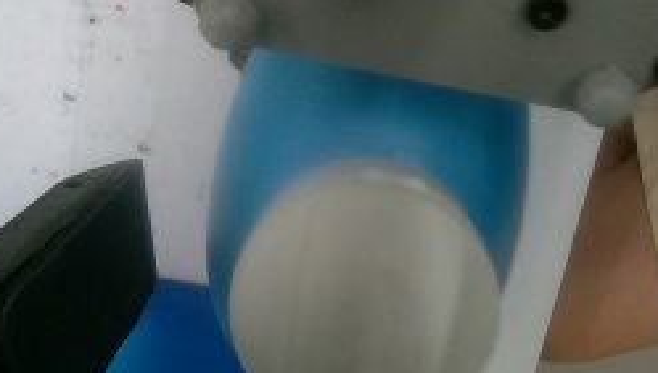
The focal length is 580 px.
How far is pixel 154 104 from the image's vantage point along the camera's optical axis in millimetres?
331

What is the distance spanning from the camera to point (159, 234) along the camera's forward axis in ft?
1.162

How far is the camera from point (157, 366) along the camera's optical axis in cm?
28.4

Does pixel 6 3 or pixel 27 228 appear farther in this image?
pixel 6 3

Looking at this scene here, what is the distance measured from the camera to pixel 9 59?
328 millimetres

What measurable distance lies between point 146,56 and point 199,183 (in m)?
0.079

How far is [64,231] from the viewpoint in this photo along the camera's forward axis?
76 millimetres

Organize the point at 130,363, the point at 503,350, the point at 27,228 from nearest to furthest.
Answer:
the point at 27,228 → the point at 130,363 → the point at 503,350

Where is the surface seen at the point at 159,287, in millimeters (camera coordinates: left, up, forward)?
(100, -59, 349)

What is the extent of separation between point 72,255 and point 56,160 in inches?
11.72

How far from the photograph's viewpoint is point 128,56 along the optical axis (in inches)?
12.76

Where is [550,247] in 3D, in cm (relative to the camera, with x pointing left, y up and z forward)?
(-13.5, -3.6, 34.5)

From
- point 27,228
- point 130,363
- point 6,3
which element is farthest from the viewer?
point 6,3

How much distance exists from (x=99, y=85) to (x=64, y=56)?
0.081ft

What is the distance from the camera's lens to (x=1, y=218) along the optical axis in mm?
356

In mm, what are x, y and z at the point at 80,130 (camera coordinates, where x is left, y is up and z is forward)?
(144, 33, 338)

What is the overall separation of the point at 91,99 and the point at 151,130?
0.039 meters

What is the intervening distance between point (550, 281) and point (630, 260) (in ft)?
0.377

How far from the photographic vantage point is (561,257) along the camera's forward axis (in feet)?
1.136

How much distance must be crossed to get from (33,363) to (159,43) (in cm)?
27.7

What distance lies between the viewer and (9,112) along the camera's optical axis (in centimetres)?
33.7
